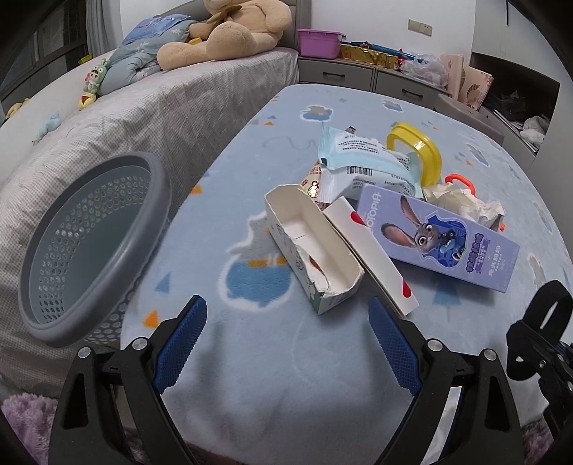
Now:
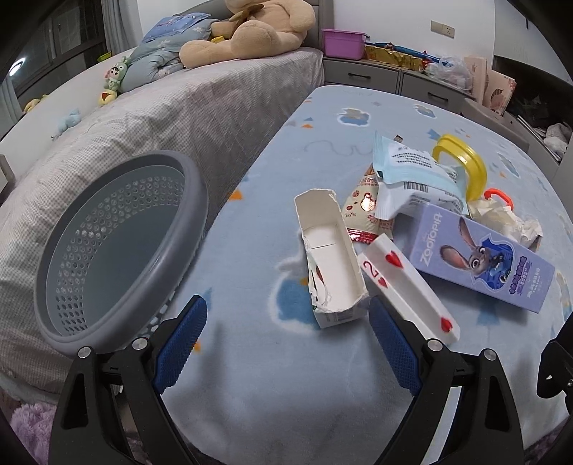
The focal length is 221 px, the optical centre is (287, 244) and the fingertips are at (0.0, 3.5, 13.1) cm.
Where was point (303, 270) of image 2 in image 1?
[253, 253]
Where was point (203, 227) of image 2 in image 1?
[165, 219]
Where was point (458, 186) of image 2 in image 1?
[409, 170]
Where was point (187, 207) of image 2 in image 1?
[151, 201]
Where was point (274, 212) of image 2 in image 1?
[230, 203]
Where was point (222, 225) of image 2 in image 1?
[183, 217]
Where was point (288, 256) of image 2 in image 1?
[238, 241]
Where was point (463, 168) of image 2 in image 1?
[416, 154]
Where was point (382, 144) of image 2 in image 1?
[329, 134]
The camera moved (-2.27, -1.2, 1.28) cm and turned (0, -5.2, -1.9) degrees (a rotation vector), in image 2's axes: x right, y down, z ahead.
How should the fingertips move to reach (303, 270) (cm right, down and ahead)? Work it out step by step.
Match in image 1: (253, 253)
Lens distortion: small
Corrected for the turn = (253, 253) rotated by (0, 5.2, 1.9) degrees = (273, 252)
Shift in x = 273 - 303 = -30 px
Pixels from centre = 273 - 287 = -14 px
Depth = (focal length * move right - pixels from centre * move ahead) / shift = (221 * (-2.27) - (-14) * 1.28) / (-30) = (-501.67 - (-17.92)) / (-30) = -483.75 / (-30) = 16.1 cm
Right of the camera = (x - centre x) * depth / focal length = (303 - 287) * 16.1 / 221 = 1.2 cm
Down from the camera = (y - centre y) * depth / focal length = (270 - 244) * 16.1 / 221 = 1.9 cm
From the fingertips = (right, down, depth) - fingertips = (1.2, 1.9, 16.1) - (0.0, 3.5, 13.1) = (1.2, -1.6, 3.0) cm
Would closing now pinch that exact spot? no
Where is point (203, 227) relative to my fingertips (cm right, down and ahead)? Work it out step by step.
Match in image 1: (165, 219)
Lens distortion: too large to triangulate
Depth ~ 17.1 cm
Right of the camera ~ -6.9 cm
Down from the camera ~ -1.4 cm
From the fingertips = (right, down, depth) - fingertips = (-6.9, -1.4, 17.1) - (0.0, 3.5, 13.1) = (-6.9, -4.9, 4.0) cm
Would closing now pinch that exact spot? no
